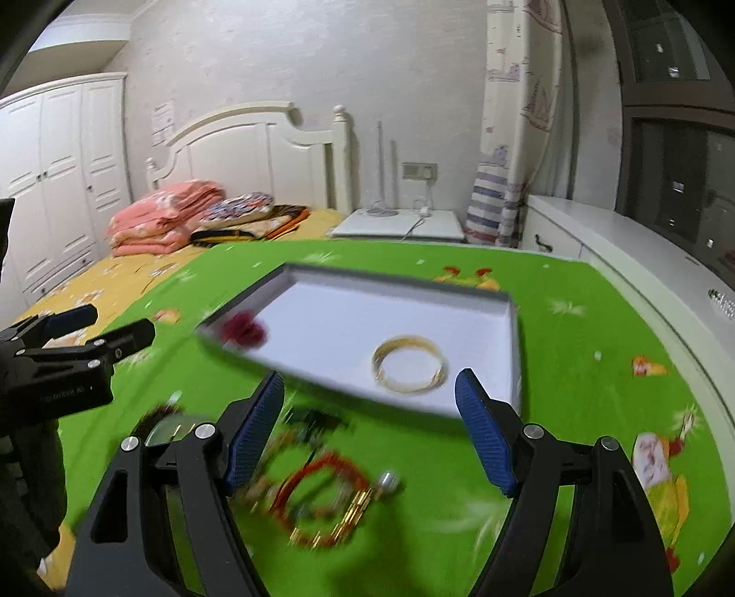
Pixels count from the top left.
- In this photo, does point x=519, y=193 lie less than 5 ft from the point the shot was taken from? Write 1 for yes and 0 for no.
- 1
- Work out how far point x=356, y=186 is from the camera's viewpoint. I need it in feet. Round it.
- 5 ft
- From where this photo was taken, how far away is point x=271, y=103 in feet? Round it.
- 4 ft
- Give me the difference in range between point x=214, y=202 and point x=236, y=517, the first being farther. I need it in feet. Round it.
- 4 ft
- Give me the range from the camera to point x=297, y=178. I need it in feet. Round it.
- 5 ft
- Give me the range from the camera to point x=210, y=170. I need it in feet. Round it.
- 5 ft
